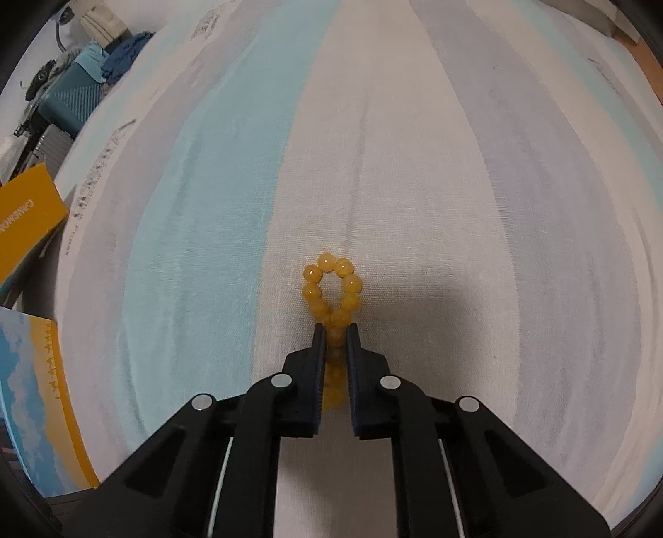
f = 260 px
The range from the camera to the point at (160, 368) is 14.0 centimetres.
The camera's distance to the point at (347, 293) comes out to 13.4 centimetres.
The point at (408, 289) lies at roughly 13.3 centimetres from the camera.
The point at (146, 157) appears at a camera distance of 22.1 centimetres.
From the viewpoint of this photo, the point at (276, 304) is 14.1 centimetres away.
